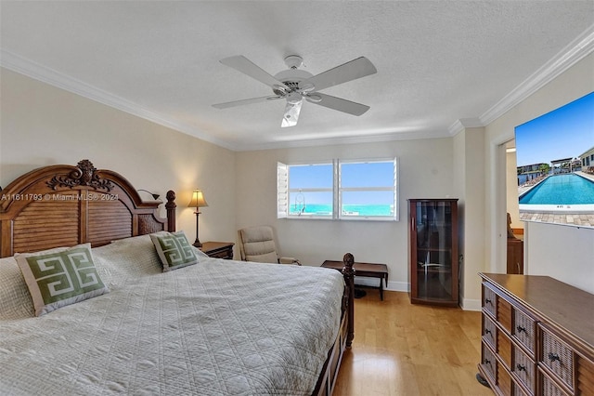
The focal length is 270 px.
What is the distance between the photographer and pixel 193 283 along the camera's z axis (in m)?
2.07

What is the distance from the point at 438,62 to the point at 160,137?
10.1 ft

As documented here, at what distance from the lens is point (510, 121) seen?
2771 millimetres

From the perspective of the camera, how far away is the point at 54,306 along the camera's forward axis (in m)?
1.58

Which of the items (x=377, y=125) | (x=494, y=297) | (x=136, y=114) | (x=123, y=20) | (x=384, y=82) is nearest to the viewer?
(x=123, y=20)

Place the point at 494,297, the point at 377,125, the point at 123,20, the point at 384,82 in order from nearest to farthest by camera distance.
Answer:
the point at 123,20
the point at 494,297
the point at 384,82
the point at 377,125

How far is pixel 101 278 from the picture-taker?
1.94 meters

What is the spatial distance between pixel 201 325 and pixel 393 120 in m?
3.19

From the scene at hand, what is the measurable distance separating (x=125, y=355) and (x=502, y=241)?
3.74m

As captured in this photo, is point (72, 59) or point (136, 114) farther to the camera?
point (136, 114)

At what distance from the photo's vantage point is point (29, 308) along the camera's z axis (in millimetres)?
1568

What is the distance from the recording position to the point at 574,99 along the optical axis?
6.14 feet

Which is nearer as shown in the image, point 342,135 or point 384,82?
point 384,82

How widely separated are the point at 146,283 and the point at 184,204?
5.79 feet

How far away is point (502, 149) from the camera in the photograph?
3.12 meters

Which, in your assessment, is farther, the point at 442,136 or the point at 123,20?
the point at 442,136

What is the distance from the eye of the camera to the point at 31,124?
213 centimetres

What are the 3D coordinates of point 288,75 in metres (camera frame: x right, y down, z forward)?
(-0.06, -0.81, 1.77)

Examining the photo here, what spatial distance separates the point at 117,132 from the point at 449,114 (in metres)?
3.75

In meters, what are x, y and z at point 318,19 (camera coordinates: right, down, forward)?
(0.12, -1.02, 1.54)

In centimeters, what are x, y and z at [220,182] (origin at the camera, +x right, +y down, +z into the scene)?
(-130, -26, 457)

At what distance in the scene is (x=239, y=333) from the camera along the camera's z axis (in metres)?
1.28

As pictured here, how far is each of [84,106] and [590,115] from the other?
12.5 ft
